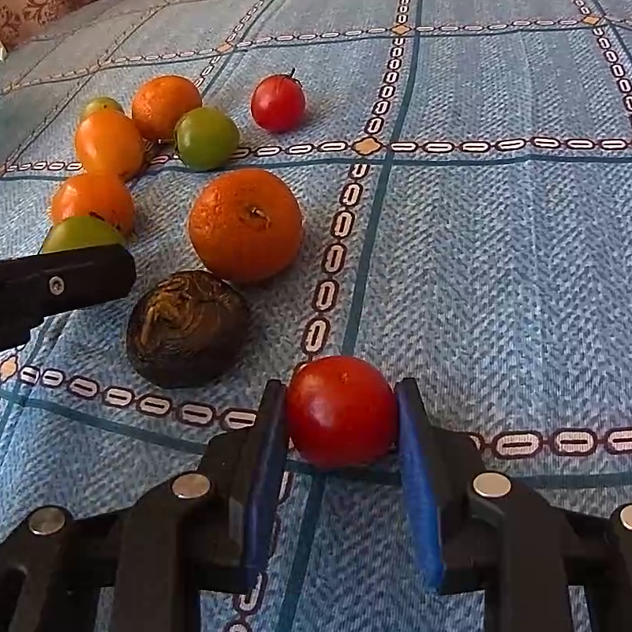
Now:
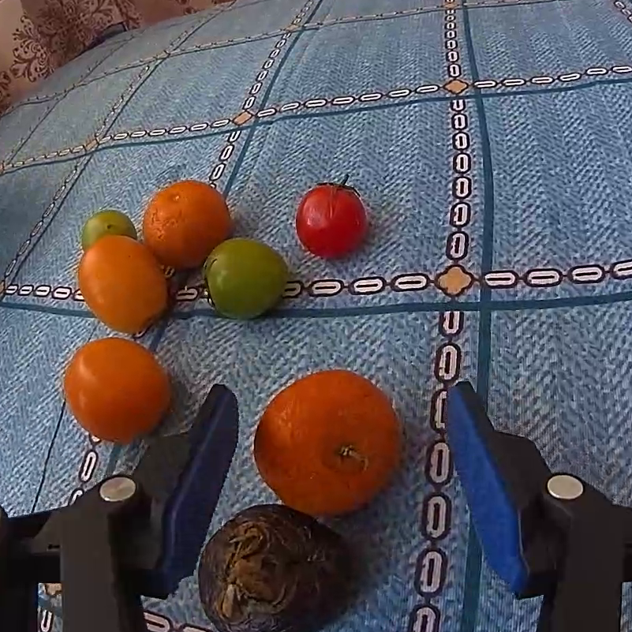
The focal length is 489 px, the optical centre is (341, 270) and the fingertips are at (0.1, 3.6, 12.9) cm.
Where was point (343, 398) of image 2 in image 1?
[259, 179]
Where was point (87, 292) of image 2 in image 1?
[80, 150]
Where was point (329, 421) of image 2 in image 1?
[245, 189]
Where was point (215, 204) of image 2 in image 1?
[192, 93]
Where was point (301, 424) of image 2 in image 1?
[223, 191]
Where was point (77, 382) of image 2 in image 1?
[61, 197]
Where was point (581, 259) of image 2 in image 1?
[472, 138]
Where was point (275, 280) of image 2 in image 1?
[228, 141]
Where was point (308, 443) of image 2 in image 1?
[226, 203]
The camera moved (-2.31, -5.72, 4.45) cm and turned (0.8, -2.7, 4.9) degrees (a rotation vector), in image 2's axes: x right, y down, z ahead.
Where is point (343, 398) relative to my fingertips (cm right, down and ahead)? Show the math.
Same point in image 1: (259, 179)
Lens distortion: small
Corrected for the turn = (259, 179) rotated by (-0.8, 2.7, -4.9) degrees = (276, 193)
Parallax in y = 193 − 398 = -205 px
Pixels from centre = 193 − 270 = -77 px
Depth = (focal length × move down − pixels from centre × move ahead) / parallax = (489 × (-5.72) − (-77) × 4.45) / (-205) = (-2797.08 − (-342.65)) / (-205) = -2454.43 / (-205) = 12.0 cm
Right of the camera = (x − centre x) × depth / focal length = (343 − 341) × 12.0 / 489 = 0.0 cm
Down from the camera = (y − centre y) × depth / focal length = (398 − 270) × 12.0 / 489 = 3.1 cm
From the fingertips = (right, down, depth) − fingertips = (0.0, 3.1, 12.0) − (0.1, 3.6, 12.9) = (-0.1, -0.5, -0.9) cm
Between the fingers? yes
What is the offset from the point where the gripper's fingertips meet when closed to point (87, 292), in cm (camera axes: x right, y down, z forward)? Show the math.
Same point in image 1: (80, 150)
Lens distortion: too large to triangulate
Depth ≈ 18.0 cm
Right of the camera ≈ -10.3 cm
Down from the camera ≈ 0.9 cm
From the fingertips = (right, down, depth) − fingertips = (-10.3, 0.9, 18.0) − (0.1, 3.6, 12.9) = (-10.4, -2.7, 5.1) cm
Between the fingers? no
